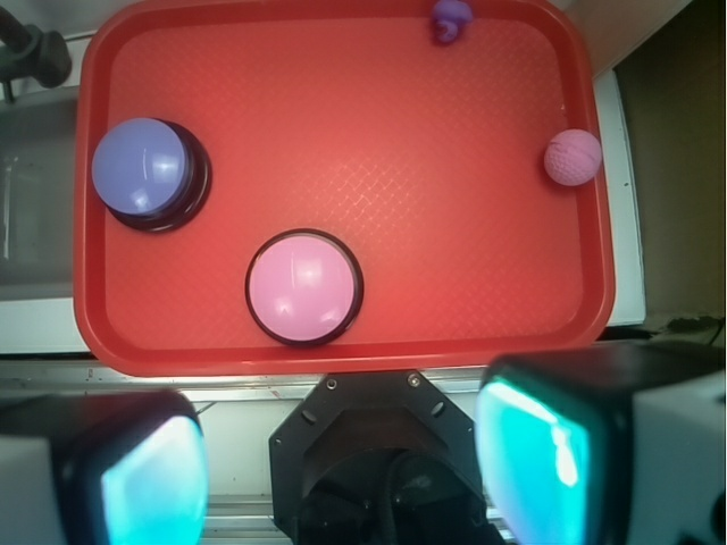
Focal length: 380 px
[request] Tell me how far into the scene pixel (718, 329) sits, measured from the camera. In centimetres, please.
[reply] 23.5 cm
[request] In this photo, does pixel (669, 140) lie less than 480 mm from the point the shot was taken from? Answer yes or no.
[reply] Yes
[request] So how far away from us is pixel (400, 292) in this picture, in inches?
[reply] 11.5 in
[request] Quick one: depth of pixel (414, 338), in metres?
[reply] 0.291 m
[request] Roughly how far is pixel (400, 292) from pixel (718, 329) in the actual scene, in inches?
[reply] 9.0 in
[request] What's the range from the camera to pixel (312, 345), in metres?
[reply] 0.283 m
